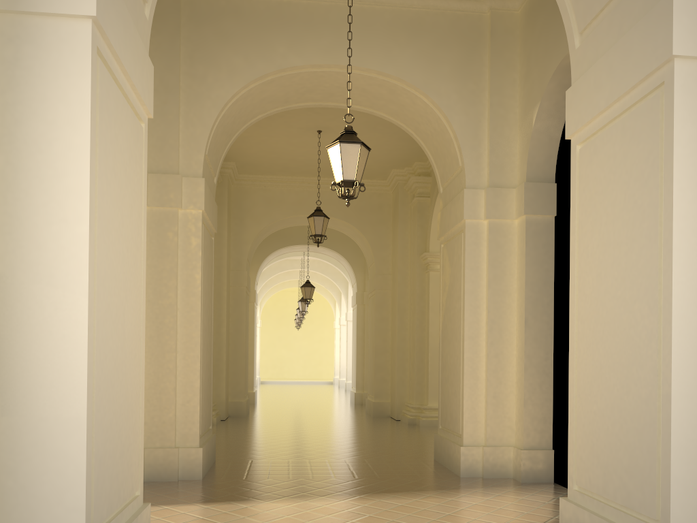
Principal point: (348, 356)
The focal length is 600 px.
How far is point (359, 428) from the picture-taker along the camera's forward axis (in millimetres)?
14000

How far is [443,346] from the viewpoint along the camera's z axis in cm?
940

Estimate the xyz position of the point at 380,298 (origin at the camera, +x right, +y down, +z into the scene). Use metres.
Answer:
(0.89, -1.63, 16.77)

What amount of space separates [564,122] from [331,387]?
27.0 metres

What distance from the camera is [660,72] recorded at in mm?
3966

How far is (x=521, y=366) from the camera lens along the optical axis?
8.06 m

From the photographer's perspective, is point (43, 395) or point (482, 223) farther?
point (482, 223)

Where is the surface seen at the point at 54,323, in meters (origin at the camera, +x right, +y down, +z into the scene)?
(-1.69, -0.19, 3.43)

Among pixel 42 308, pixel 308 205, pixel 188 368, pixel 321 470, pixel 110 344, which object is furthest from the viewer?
pixel 308 205

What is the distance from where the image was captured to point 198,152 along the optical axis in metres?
7.93

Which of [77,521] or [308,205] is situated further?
[308,205]

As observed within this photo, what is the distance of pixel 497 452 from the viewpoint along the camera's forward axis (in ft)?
26.9

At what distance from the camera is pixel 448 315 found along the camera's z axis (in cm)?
914

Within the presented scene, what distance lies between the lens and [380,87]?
8.64 meters

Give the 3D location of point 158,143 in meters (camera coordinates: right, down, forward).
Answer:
(-2.48, -2.78, 7.78)

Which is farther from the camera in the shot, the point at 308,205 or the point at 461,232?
the point at 308,205

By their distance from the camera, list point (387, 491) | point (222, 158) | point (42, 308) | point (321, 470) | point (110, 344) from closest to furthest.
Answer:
point (42, 308) → point (110, 344) → point (387, 491) → point (321, 470) → point (222, 158)

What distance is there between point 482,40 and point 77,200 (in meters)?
6.94

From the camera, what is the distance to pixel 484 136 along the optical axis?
834 centimetres

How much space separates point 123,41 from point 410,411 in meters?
12.1

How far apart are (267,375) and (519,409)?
35685 millimetres

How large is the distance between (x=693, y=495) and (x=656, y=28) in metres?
3.08

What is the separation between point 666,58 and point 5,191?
4.15 metres
